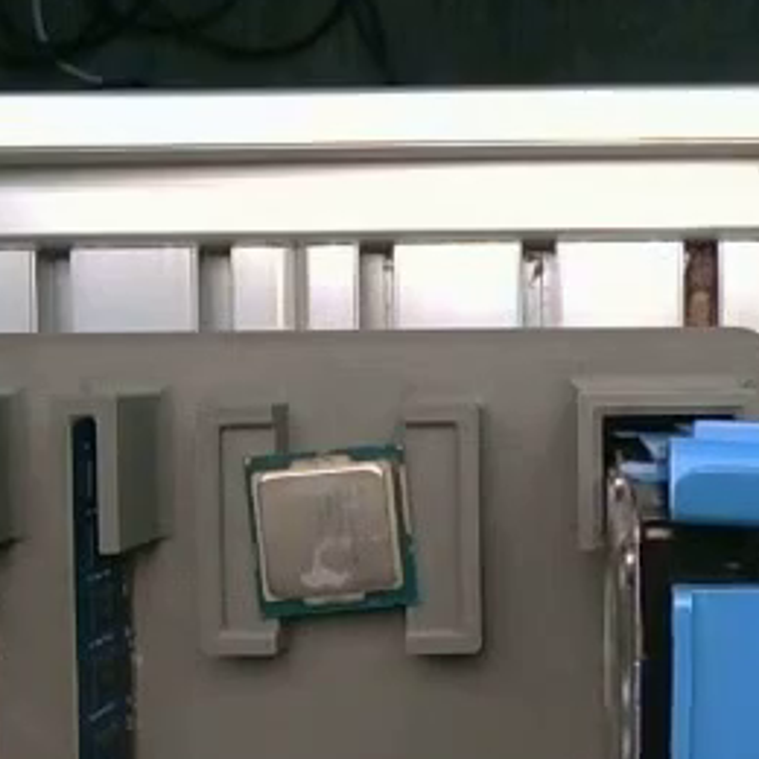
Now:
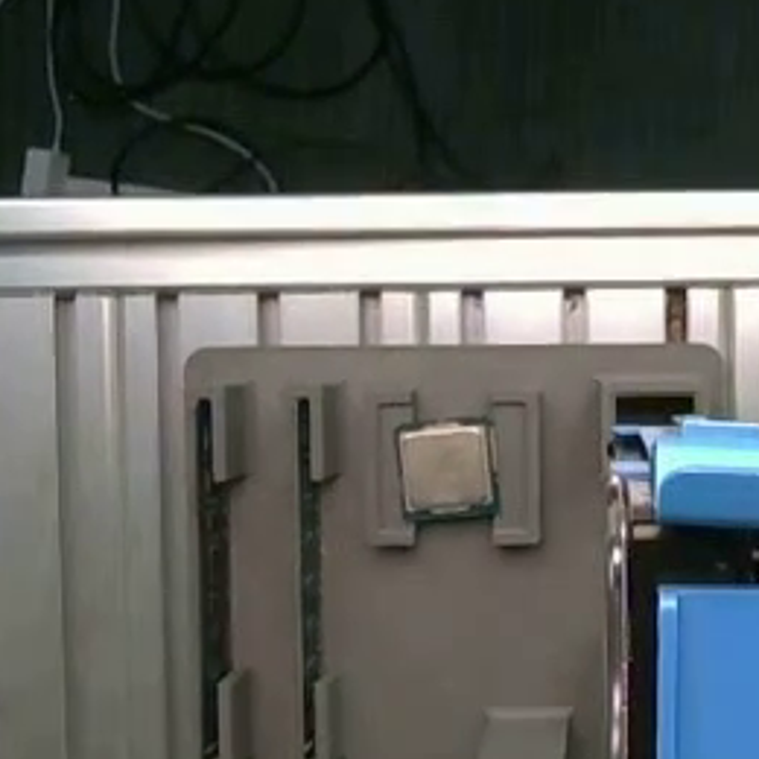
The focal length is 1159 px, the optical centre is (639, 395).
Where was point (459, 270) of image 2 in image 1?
[360, 212]
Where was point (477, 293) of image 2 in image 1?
[385, 248]
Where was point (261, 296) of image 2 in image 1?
[42, 253]
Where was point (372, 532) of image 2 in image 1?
[210, 635]
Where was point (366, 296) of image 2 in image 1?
[208, 253]
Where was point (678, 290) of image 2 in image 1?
[704, 244]
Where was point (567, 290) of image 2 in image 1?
[529, 244]
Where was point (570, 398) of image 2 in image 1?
[530, 415]
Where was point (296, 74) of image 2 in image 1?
[246, 30]
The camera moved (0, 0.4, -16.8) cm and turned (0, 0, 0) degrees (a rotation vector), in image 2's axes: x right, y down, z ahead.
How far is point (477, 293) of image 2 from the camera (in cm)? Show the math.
Same point in image 1: (385, 248)
Lens distortion: small
With the camera's turn undone = (385, 248) rotated by (0, 0, 0) degrees = (385, 248)
Disparity in x = 385 - 477 = -92 px
Pixels from centre = 385 - 639 = -254 px
Depth = (focal length * move right - pixels from centre * move ahead) / disparity = (1159 * 0 - (-254) * (-16.8)) / (-92) = (0 - 4267.2) / (-92) = -4267.2 / (-92) = 46.4 cm
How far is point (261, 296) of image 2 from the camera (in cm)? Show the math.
Same point in image 1: (42, 253)
Lens distortion: small
With the camera's turn undone = (42, 253) rotated by (0, 0, 0) degrees = (42, 253)
Disparity in x = 42 - 261 = -219 px
Pixels from centre = 42 - 639 = -597 px
Depth = (focal length * move right - pixels from centre * move ahead) / disparity = (1159 * 0 - (-597) * (-16.8)) / (-219) = (0 - 10029.6) / (-219) = -10029.6 / (-219) = 45.8 cm
